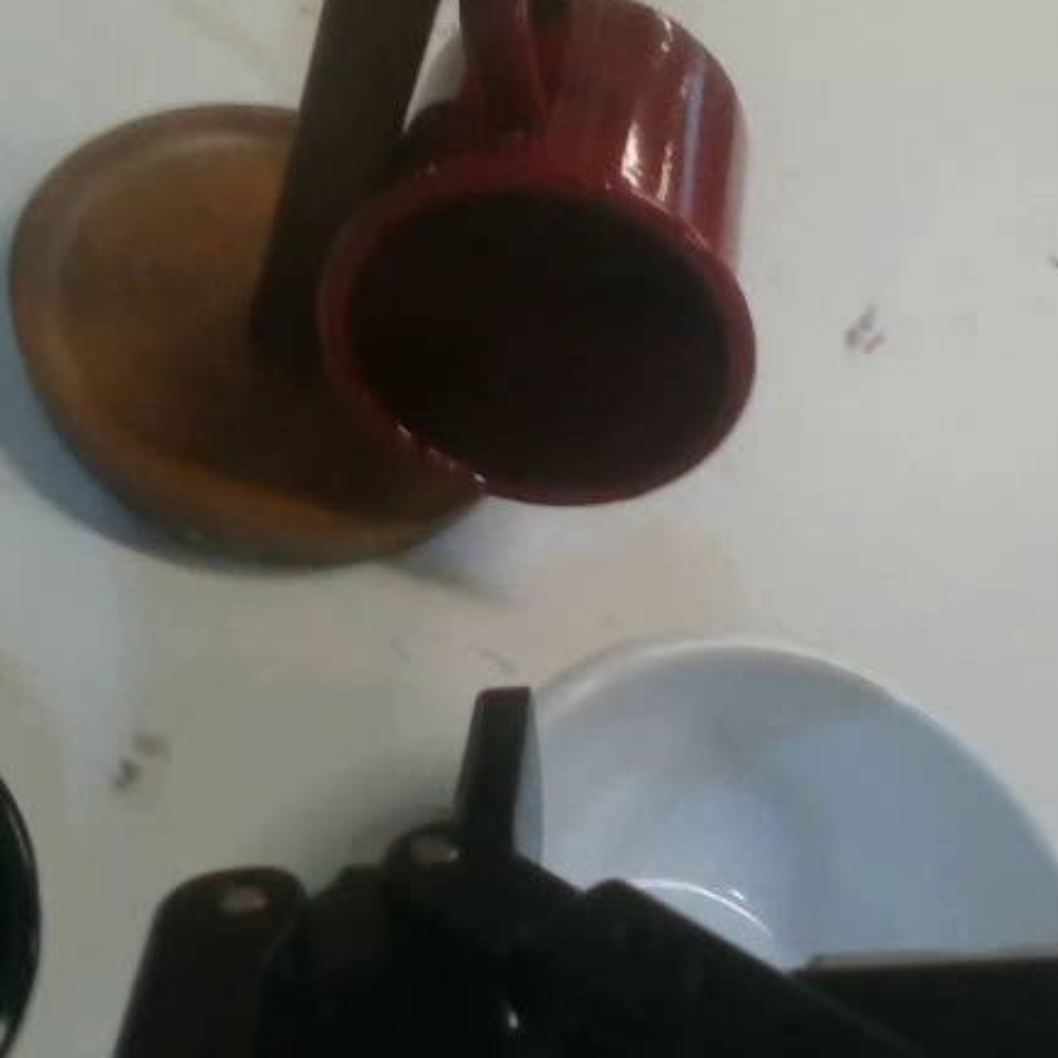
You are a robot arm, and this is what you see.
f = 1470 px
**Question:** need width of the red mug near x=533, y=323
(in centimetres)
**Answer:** About 8.2 centimetres

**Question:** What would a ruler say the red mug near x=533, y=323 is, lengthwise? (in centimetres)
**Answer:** About 12.0 centimetres

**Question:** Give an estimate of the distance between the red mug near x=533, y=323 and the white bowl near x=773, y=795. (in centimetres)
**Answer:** About 13.6 centimetres

